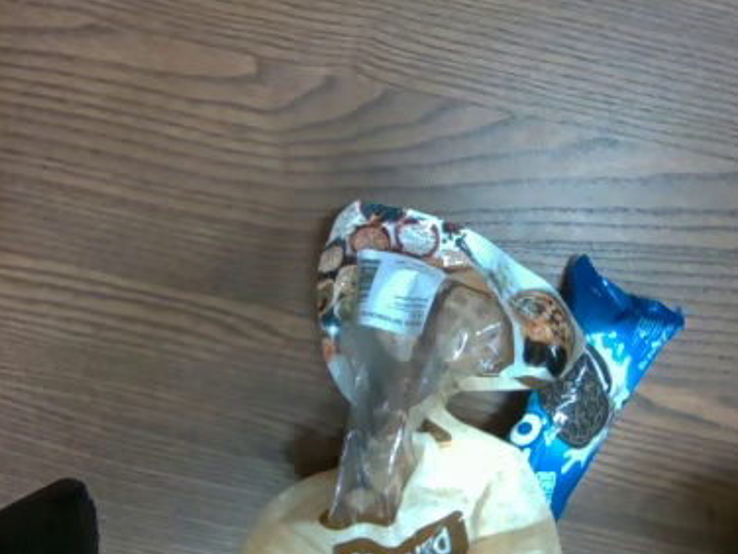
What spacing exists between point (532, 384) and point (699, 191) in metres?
0.134

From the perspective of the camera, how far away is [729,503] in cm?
32.1

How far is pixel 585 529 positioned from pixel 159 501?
227 millimetres

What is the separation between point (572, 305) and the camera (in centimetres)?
30.7

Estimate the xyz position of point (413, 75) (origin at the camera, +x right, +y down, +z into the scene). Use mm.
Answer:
(23, -101, 321)

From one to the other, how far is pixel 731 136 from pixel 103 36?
1.050 feet

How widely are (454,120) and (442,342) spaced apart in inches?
4.54

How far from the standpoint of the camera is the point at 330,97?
0.324 m

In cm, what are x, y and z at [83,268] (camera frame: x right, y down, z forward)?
(-14.5, -0.4, 33.8)

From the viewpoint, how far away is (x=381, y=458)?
10.89 inches

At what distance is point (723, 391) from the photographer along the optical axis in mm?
318

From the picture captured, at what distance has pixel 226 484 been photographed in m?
0.340

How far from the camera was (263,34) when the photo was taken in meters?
0.325

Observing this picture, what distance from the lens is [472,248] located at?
0.296 metres

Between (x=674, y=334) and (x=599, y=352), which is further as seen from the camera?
(x=674, y=334)

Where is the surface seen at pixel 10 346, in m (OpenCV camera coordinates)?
(-0.184, 0.036, 0.343)

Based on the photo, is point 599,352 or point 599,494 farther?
point 599,494

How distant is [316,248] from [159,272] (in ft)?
0.266

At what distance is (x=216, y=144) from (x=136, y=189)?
4.7cm

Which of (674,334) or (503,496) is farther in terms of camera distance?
(674,334)

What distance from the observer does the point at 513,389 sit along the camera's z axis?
32.3 cm
